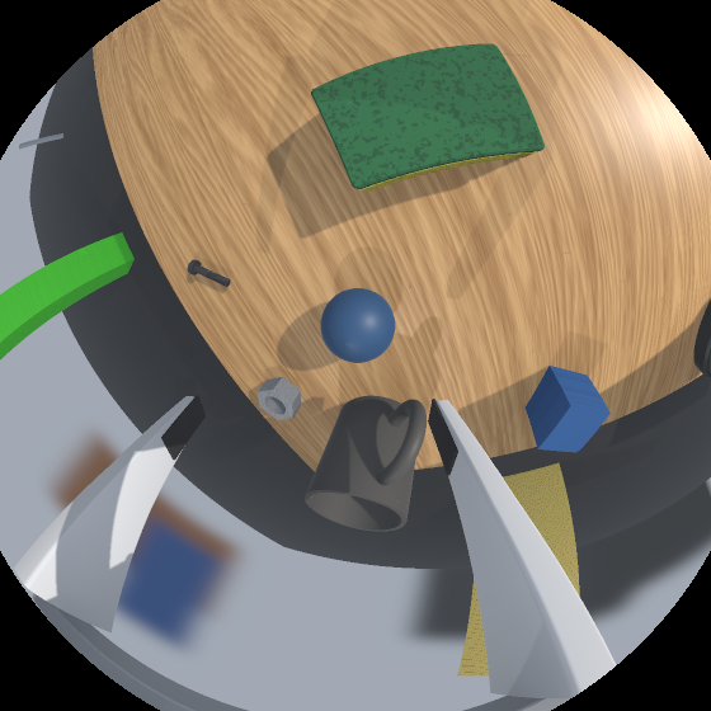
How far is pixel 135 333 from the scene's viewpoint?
4.501 ft

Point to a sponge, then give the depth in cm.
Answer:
(427, 114), 6.5 cm

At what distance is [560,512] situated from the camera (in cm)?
80.6

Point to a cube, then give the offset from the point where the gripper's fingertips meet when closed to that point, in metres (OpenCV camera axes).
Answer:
(565, 410), offset (0.141, 0.007, -0.001)

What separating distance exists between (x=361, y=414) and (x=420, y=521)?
214.0 centimetres

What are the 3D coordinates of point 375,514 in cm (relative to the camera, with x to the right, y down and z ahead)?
(1.5, 11.9, 16.3)

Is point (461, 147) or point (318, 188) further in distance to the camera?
point (318, 188)

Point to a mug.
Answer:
(362,461)

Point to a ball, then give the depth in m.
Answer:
(357, 325), 0.114 m

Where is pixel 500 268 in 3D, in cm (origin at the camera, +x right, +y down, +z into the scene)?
(7.8, -4.7, 11.4)

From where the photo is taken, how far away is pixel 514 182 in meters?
0.09

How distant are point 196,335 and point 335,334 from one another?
135.5 cm

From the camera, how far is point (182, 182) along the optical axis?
12.3 cm

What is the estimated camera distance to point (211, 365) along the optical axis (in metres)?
1.26

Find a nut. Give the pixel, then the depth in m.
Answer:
(283, 394), 0.190 m

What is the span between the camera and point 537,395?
0.467ft

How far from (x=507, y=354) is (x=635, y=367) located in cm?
12.7

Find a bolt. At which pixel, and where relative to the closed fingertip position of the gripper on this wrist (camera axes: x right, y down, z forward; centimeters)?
[215, 276], offset (-7.8, -8.1, 4.6)

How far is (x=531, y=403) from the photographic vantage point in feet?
0.49

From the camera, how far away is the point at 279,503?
2.30 meters

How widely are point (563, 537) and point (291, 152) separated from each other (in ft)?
5.10

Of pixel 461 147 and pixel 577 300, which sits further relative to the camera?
pixel 577 300

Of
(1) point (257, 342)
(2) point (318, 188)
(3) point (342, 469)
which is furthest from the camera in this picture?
(1) point (257, 342)
